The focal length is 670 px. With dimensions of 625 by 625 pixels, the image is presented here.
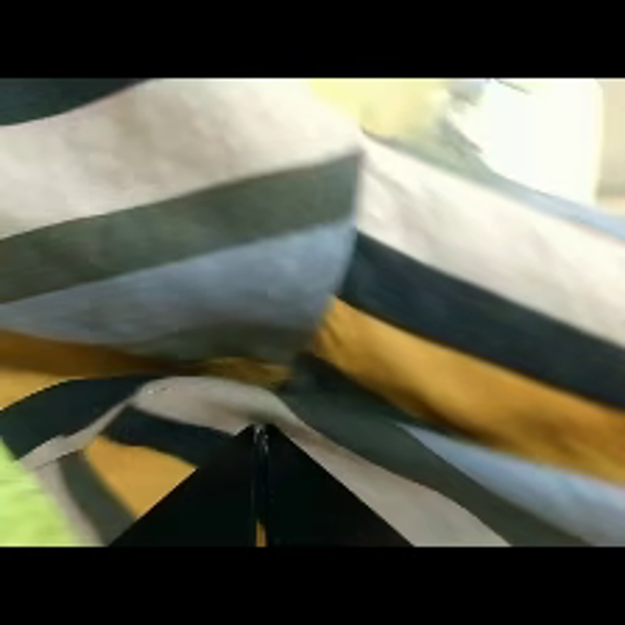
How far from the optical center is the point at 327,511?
10.3 centimetres

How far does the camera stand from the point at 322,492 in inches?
4.34

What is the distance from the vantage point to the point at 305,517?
0.10m
